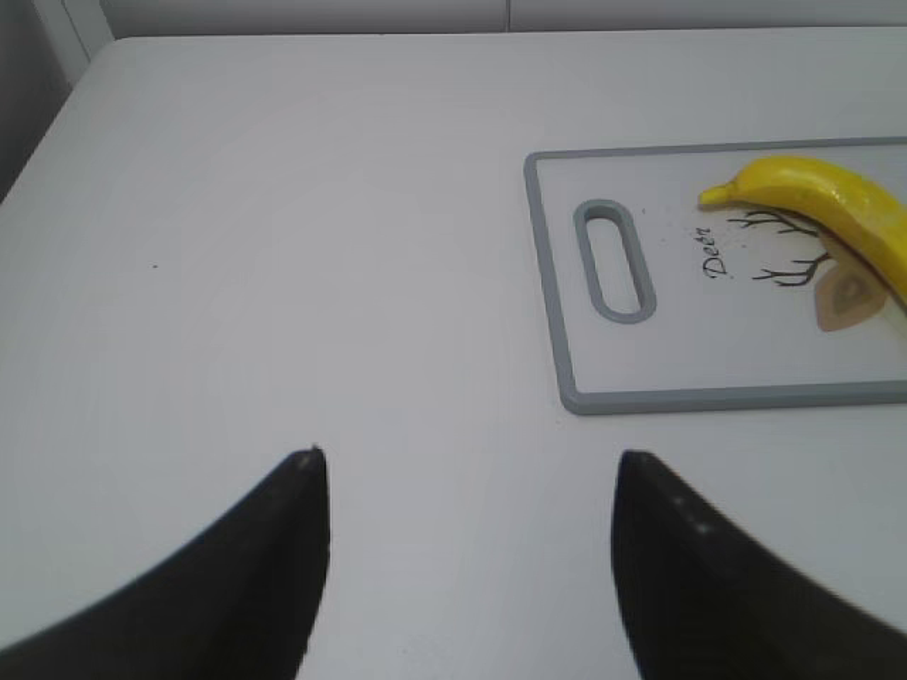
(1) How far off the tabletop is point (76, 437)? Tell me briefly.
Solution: Its height is 0.0 cm.
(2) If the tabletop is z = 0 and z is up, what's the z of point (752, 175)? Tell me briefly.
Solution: Its height is 2.8 cm.
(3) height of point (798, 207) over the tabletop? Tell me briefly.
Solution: It's 1.7 cm up.
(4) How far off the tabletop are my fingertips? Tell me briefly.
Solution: I'd estimate 21.9 cm.
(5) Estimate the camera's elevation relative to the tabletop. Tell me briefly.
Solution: It's 33.2 cm up.
